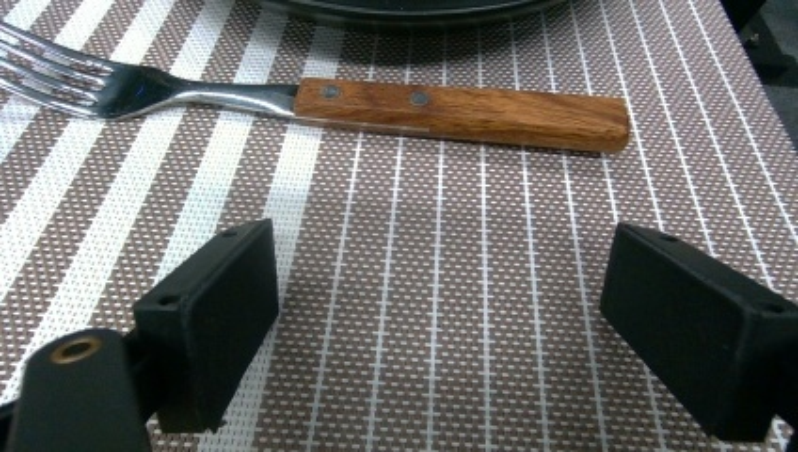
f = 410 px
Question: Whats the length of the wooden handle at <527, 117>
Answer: 9.6 cm

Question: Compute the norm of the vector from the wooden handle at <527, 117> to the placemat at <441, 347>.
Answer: 6.9 cm

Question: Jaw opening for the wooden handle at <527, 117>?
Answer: 1.5 cm

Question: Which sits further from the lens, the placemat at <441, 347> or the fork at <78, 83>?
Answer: the fork

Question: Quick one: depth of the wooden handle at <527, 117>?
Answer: 11.7 cm

